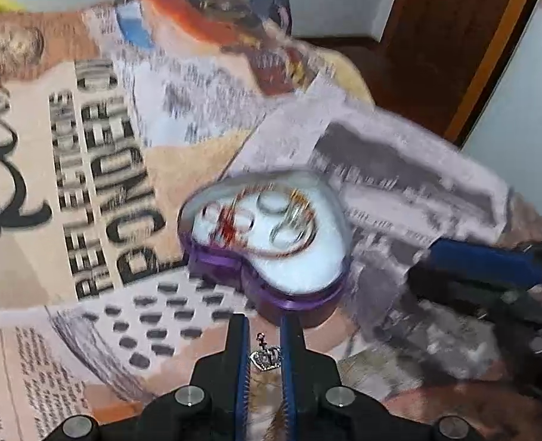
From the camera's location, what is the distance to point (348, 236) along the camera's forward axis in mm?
202

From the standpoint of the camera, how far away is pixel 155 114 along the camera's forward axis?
0.984 feet

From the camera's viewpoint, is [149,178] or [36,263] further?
[149,178]

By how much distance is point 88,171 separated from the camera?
254 millimetres

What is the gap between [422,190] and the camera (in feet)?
0.93

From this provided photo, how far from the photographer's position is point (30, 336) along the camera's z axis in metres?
0.15

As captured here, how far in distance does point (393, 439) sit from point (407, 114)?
1.81 m

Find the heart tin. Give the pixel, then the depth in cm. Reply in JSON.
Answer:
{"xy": [267, 243], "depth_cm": 20.7}

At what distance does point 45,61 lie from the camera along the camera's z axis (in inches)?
16.30

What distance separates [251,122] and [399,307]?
0.20m

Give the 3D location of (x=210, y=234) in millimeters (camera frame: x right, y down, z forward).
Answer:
(-34, 8, 201)

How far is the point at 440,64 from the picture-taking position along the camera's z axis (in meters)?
1.72

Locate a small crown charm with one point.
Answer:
(266, 357)

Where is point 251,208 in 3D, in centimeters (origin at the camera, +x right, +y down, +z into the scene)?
(-1.2, -0.7, 22.5)

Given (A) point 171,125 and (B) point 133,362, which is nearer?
(B) point 133,362

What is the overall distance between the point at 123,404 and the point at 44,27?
2.056ft

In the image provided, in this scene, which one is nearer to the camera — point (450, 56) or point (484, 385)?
point (484, 385)

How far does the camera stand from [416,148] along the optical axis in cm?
32.9
